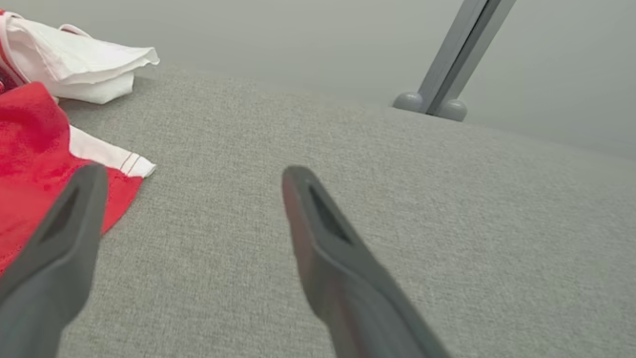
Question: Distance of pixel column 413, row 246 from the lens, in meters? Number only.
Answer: 0.303

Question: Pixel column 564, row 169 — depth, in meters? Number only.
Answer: 0.442

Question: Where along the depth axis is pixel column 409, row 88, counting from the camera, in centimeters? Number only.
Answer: 73.9

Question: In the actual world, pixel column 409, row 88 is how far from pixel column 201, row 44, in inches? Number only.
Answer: 12.6

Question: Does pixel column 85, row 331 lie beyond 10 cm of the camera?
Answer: yes

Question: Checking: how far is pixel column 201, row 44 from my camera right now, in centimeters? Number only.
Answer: 67.7

